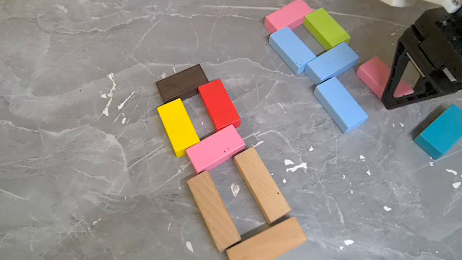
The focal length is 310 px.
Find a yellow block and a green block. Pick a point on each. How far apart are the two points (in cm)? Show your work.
Yellow block: at (174, 117), depth ≈ 35.1 cm
Green block: at (323, 27), depth ≈ 39.5 cm
Offset in the image plane ≈ 21.7 cm
Depth offset = 39.5 - 35.1 = 4.4 cm
Straight-line distance = sqrt(offset in the image plane^2 + depth offset^2) = sqrt(21.7^2 + 4.4^2) = 22.1 cm
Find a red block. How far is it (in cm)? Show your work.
Pixel: (217, 101)
Edges: (208, 82), (228, 125)
Span in pixels = sqrt((228 - 208)^2 + (125 - 82)^2) = 47 px
True span ≈ 5.7 cm
Distance = focal length * true span / span in pixels = 310 * 5.7 / 47 = 37.6 cm
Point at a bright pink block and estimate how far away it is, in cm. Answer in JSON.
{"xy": [372, 73], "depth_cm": 36.5}
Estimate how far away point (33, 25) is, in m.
0.44
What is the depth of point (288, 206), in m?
0.30
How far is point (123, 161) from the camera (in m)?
0.35
